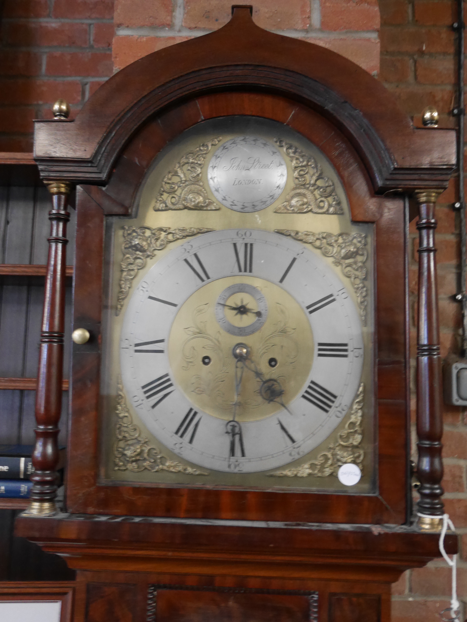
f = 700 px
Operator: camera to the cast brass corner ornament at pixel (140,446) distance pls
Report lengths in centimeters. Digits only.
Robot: 79.5
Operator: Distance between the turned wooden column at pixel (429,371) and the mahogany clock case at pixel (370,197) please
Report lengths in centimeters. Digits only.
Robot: 21.1
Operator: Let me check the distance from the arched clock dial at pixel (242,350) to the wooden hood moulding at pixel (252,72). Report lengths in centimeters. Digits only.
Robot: 32.0
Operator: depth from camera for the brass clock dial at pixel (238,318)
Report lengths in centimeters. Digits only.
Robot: 80.7
